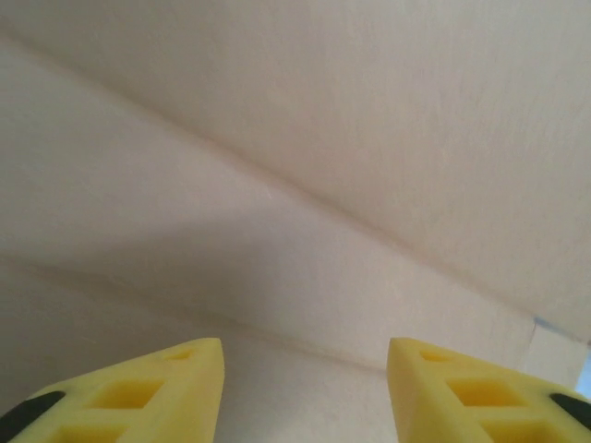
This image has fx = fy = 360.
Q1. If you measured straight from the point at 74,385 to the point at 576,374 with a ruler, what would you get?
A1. It comes to 28.8 centimetres.

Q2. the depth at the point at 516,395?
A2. That's 6.3 centimetres.

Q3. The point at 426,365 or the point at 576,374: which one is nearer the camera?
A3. the point at 426,365

